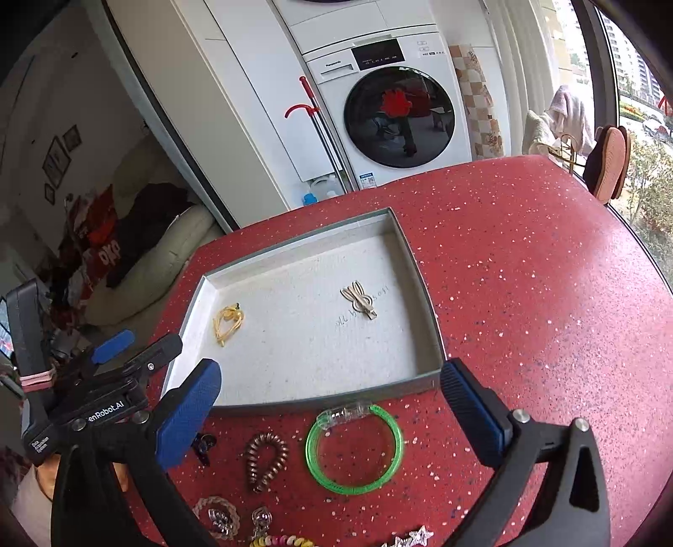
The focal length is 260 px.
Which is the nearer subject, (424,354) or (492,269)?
(424,354)

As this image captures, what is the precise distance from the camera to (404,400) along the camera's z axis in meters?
0.182

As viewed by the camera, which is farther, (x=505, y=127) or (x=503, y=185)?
(x=505, y=127)

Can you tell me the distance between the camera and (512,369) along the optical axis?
0.520 ft

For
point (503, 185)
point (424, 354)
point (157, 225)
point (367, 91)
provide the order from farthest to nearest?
point (157, 225) > point (367, 91) > point (503, 185) > point (424, 354)

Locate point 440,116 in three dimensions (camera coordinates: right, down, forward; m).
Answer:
(0.487, -0.747, 0.876)

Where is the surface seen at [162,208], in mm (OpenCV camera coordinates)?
(-819, -390, 1038)

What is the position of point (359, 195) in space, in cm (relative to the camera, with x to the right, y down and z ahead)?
(5.0, -15.5, 41.5)

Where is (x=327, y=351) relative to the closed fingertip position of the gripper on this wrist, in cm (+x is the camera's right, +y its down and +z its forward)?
(-0.3, 2.3, 10.6)

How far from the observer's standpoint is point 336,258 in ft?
1.045

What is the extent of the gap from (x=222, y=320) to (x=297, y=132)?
3.428ft

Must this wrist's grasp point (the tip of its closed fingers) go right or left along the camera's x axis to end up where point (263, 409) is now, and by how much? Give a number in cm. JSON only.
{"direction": "left", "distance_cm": 5.6}

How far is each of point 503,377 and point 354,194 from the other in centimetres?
36.1

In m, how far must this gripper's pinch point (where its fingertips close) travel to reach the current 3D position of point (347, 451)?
0.099

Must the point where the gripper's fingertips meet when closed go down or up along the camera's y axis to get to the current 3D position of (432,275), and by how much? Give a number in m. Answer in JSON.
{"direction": "up", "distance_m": 0.048}

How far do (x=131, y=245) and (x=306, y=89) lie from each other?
3.392ft

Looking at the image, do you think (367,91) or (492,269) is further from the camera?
(367,91)

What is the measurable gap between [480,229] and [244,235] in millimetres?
410

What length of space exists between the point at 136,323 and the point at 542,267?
1.467 metres

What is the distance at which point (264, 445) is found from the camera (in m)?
0.192

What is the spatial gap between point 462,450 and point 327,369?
13.4cm

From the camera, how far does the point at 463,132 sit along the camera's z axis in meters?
0.911

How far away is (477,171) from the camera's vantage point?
341 mm

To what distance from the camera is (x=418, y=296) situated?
0.229m

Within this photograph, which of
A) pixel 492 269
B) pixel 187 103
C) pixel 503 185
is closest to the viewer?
pixel 492 269

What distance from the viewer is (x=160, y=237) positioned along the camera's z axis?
986 millimetres

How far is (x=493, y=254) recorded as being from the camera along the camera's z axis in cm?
23.5
